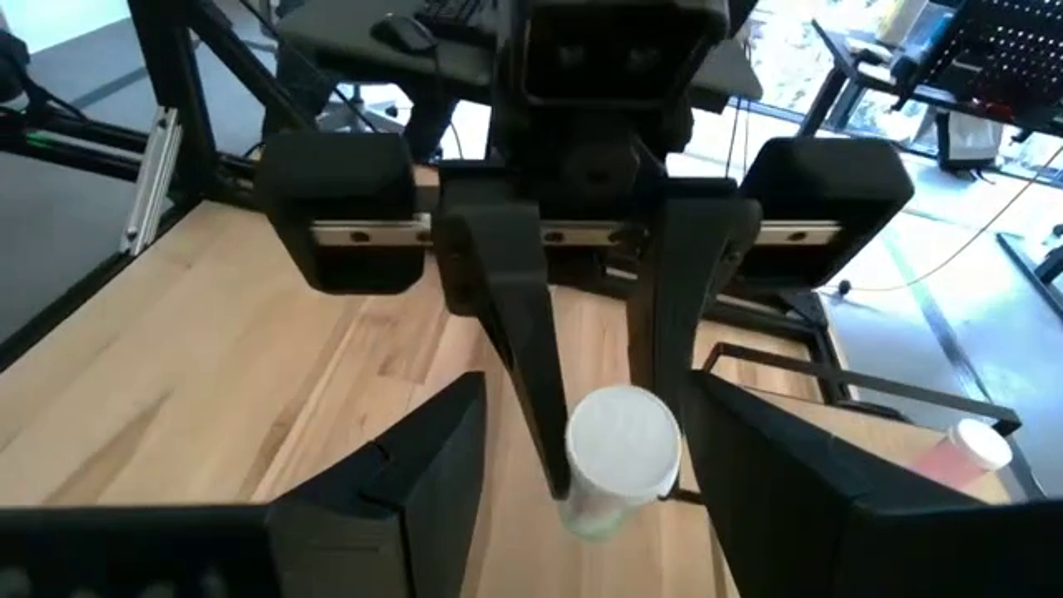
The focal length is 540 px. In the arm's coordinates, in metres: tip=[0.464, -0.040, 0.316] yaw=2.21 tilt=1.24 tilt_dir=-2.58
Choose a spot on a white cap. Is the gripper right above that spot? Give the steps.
White cap: at (972, 434)
Where the gripper would land: (579, 425)
Error right in the picture ~ 0.241 m
Error up in the picture ~ 0.096 m
Picture right, in the arm's axes = (cos(yaw), sin(yaw)) = (cos(2.21), sin(2.21)) = (-0.597, 0.803)
Picture up, in the arm's axes = (-sin(yaw), cos(yaw)) = (-0.803, -0.597)
Move = error right * picture right + error up * picture up = 0.241 * (-0.597, 0.803) + 0.096 * (-0.803, -0.597) = (-0.221, 0.136) m
Goal = tip + move = (0.464, -0.040) + (-0.221, 0.136) = (0.243, 0.096) m
Length of the move = sqrt((-0.221)**2 + 0.136**2) = 0.259 m
Lined up (within 0.02 m)? 0.259 >= 0.02, so no
